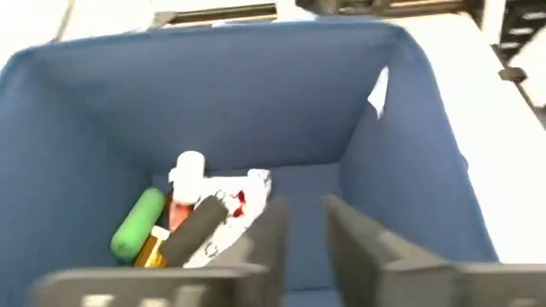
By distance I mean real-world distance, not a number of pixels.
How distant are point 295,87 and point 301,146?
0.386 ft

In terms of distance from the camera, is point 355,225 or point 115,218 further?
point 115,218

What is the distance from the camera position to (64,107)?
30.6 cm

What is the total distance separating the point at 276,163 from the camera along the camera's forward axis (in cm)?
46.5

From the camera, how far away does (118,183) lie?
38.9 cm

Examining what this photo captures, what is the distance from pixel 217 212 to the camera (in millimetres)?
396

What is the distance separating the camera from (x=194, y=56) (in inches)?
11.29

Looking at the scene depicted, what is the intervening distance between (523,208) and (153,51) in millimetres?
568

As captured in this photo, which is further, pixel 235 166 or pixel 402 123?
pixel 235 166

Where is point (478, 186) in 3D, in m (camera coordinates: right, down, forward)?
(0.335, 0.049, 0.451)

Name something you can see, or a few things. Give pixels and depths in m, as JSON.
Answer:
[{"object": "orange pill bottle", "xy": [153, 250], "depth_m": 0.386}, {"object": "white-capped red bottle", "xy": [184, 184], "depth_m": 0.409}]

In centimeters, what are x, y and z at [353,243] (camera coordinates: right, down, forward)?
(2.0, 2.2, 7.1)

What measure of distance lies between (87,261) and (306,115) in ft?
1.051

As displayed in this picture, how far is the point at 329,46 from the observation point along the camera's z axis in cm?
28.9

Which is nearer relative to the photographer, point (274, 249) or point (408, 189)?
point (274, 249)

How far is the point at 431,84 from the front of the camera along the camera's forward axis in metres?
0.239

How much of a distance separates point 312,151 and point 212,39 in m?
0.232

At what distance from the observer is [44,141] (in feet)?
0.921
